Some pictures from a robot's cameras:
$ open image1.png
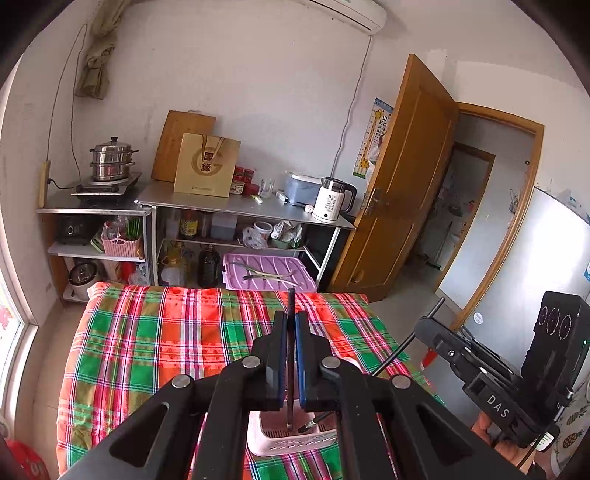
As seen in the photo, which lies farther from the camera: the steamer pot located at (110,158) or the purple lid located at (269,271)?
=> the purple lid
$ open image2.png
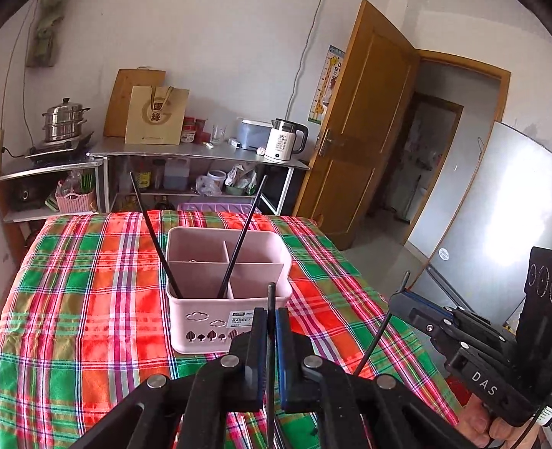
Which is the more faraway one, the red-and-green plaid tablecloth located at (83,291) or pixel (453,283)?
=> pixel (453,283)
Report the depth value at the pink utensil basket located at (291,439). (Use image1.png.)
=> about 0.21 meters
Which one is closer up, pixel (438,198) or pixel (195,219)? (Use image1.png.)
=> pixel (195,219)
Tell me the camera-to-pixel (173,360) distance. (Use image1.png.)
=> about 0.34 meters
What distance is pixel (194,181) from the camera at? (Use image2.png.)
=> about 1.49 meters
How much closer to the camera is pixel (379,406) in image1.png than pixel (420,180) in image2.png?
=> 3.41 meters
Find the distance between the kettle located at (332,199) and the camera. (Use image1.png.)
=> about 1.19 meters
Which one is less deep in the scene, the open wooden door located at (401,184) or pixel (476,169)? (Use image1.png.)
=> the open wooden door located at (401,184)
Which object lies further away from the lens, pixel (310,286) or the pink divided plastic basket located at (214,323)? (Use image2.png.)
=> pixel (310,286)
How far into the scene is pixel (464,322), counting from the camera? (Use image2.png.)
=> about 0.14 meters
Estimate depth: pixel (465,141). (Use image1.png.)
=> about 2.04 meters
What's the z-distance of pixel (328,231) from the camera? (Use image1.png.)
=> about 1.41 meters
